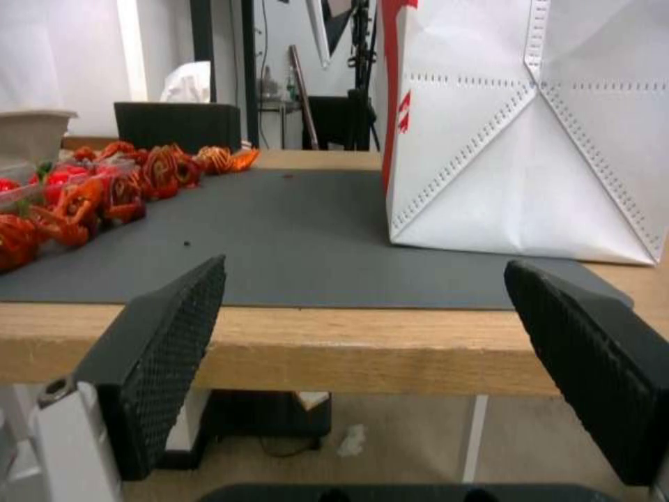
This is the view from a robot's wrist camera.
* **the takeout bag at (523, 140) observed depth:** 9 in
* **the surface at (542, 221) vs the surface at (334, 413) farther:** the surface at (334, 413)
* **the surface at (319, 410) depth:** 48 in
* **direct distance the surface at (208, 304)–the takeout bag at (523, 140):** 9 in
